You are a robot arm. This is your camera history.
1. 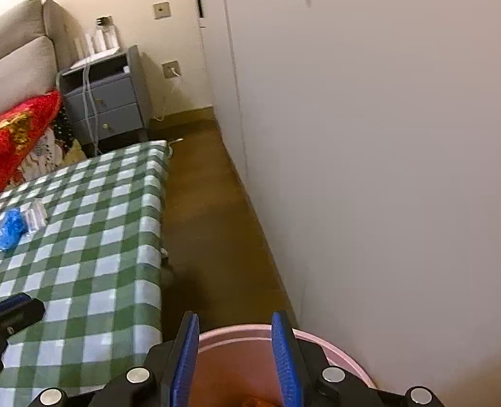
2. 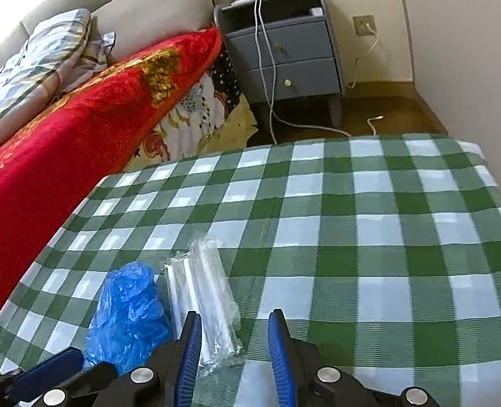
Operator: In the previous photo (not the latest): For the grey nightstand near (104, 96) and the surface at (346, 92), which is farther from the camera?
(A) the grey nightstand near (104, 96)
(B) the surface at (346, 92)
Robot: (A)
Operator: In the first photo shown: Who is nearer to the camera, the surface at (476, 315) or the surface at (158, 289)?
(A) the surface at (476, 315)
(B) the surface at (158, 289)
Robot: (A)
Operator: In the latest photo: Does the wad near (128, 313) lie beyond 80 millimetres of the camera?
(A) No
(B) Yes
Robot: (B)
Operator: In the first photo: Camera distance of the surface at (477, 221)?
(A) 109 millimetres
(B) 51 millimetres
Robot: (A)
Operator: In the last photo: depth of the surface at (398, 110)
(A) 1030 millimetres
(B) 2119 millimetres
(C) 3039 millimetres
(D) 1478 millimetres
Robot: (A)
